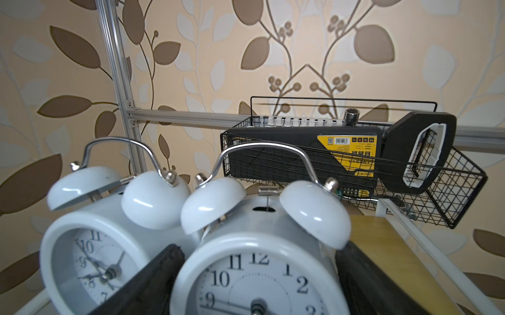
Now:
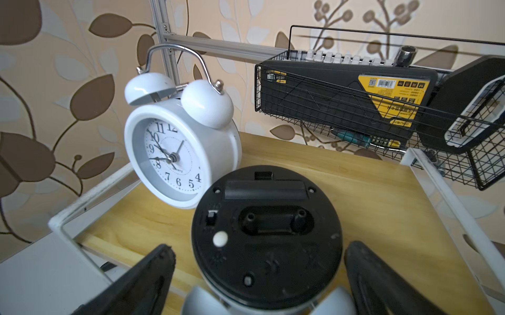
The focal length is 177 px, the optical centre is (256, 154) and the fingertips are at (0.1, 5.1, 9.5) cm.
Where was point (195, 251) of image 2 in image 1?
out of view
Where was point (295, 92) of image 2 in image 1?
[262, 155]
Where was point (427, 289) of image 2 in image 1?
out of view
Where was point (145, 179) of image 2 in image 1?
[68, 310]
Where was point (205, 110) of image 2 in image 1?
[151, 210]
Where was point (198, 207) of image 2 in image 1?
out of view
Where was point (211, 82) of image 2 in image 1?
[161, 173]
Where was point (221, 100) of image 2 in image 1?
[173, 194]
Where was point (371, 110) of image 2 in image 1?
[335, 165]
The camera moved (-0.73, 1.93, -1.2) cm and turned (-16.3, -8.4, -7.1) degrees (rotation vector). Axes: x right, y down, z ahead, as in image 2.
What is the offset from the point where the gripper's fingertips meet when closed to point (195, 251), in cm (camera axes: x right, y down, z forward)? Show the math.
Match in image 1: out of view, so can't triangulate
Depth ≈ 8.4 cm
Right of the camera ≈ -2.9 cm
Down from the camera ≈ 4.3 cm
From the fingertips = (right, down, depth) - fingertips = (-2.9, 4.3, 8.4) - (0.1, 5.1, 9.5) = (-3.0, -0.8, -1.1) cm
Would the fingertips close on that exact spot? maybe
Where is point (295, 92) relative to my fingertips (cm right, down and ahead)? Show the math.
Match in image 1: (262, 155)
Lens distortion: small, but non-square pixels can throw off triangulation
Depth ≈ 30.5 cm
Right of the camera ≈ 6.6 cm
Down from the camera ≈ -10.0 cm
From the fingertips = (right, down, depth) - fingertips = (6.6, -10.0, 30.5) - (0.1, 5.1, 9.5) = (6.5, -15.1, 21.0) cm
Would the fingertips close on that exact spot? no
